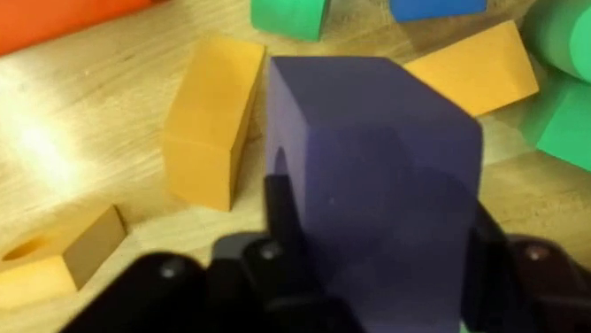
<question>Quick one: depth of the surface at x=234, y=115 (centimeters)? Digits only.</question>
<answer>34.0</answer>
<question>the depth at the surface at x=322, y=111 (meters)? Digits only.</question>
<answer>0.148</answer>
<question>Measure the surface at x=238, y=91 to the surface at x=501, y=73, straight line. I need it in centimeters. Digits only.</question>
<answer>13.2</answer>
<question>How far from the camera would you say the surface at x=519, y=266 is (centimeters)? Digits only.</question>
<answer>12.5</answer>
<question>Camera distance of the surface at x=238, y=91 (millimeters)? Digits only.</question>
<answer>347</answer>
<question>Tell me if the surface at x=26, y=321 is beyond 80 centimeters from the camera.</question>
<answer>nope</answer>
